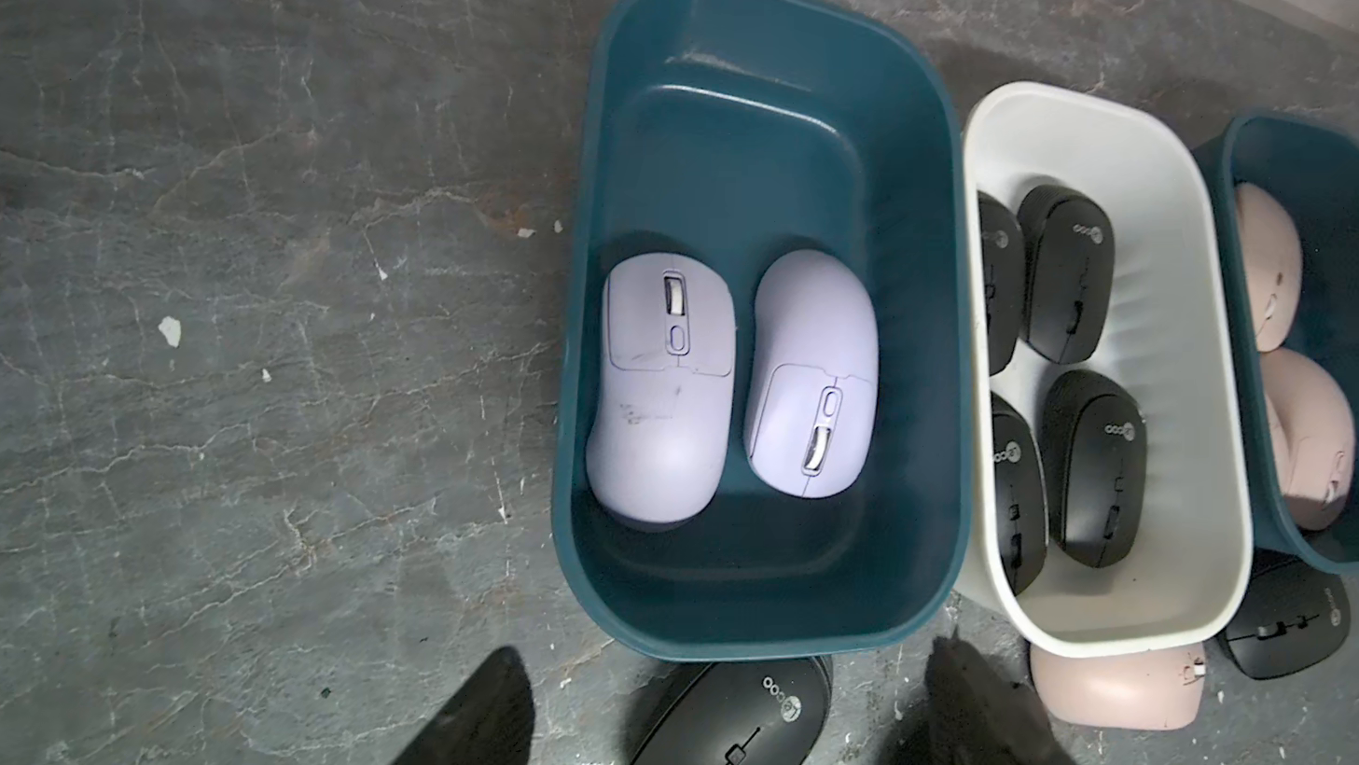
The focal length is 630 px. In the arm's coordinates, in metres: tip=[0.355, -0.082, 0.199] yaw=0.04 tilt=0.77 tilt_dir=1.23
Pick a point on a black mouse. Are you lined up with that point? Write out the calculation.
Black mouse: pixel (725, 755)
Where the gripper would land if lowered vertically: (608, 588)
Gap right in the image ≈ 0.054 m
Gap up in the image ≈ -0.065 m
Image right, in the arm's axes = (cos(yaw), sin(yaw)) = (cos(0.04), sin(0.04)) = (0.999, 0.040)
Image up, in the arm's axes = (-sin(yaw), cos(yaw)) = (-0.040, 0.999)
Move = gap right · image right + gap up · image up = 0.054 · (0.999, 0.040) + (-0.065) · (-0.040, 0.999) = (0.057, -0.063) m
New position = tip + move = (0.355, -0.082) + (0.057, -0.063) = (0.412, -0.145) m
Distance to move = √(0.057² + (-0.063)²) = 0.085 m
Lined up (within 0.02 m)? 0.085 ≥ 0.02, so no
